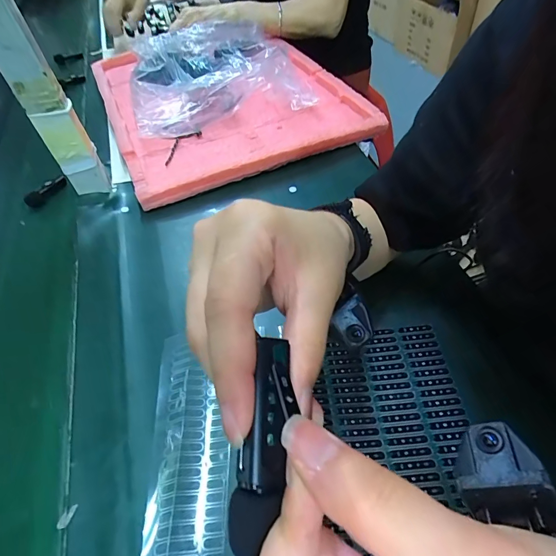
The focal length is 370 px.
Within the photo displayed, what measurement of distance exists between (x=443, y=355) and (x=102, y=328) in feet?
1.107

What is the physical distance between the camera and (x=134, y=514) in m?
0.273

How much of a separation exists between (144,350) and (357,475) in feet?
1.054

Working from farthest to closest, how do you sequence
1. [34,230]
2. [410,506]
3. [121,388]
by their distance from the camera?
[34,230]
[121,388]
[410,506]

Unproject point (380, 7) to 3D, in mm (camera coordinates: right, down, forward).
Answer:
(617, -1634, 2255)

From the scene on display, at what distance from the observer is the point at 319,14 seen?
29.37 inches

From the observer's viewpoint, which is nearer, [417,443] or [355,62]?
[417,443]

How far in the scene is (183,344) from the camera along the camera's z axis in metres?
0.357

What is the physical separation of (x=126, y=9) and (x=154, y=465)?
1.048 meters

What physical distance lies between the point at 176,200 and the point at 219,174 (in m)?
0.067

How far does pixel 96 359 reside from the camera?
0.364m

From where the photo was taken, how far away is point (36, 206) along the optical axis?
1.758 ft

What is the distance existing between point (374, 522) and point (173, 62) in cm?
79.1

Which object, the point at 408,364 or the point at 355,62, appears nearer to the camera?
the point at 408,364

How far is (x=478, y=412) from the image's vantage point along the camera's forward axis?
306 millimetres

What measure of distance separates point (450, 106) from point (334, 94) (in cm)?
41.5

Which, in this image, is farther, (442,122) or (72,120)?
(72,120)

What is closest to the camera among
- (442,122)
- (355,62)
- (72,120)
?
(442,122)

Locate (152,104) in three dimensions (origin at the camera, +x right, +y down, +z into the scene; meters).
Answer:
(-0.207, -0.287, 0.616)

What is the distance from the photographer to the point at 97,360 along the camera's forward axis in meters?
0.363

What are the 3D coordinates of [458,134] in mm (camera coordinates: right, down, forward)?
(130, -103, 269)

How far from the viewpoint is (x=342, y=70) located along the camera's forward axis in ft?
2.993

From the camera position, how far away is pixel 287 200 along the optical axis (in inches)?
20.15
